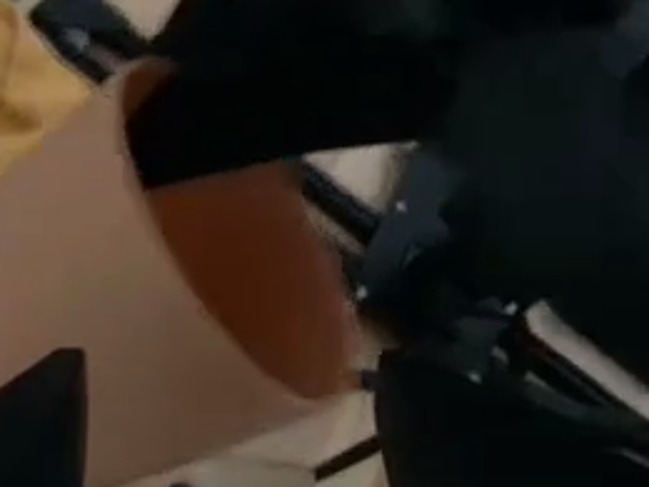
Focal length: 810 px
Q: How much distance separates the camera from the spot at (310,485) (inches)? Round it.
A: It's roughly 20 inches from the lens.
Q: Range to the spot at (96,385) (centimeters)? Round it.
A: The camera is 14 centimeters from the spot at (96,385).
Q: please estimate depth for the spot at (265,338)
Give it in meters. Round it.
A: It's roughly 0.19 meters from the lens.
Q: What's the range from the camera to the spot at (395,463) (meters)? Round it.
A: Estimated at 0.10 meters.
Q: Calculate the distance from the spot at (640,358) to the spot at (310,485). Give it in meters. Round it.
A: Around 0.42 meters.
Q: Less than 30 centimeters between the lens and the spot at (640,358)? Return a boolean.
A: true
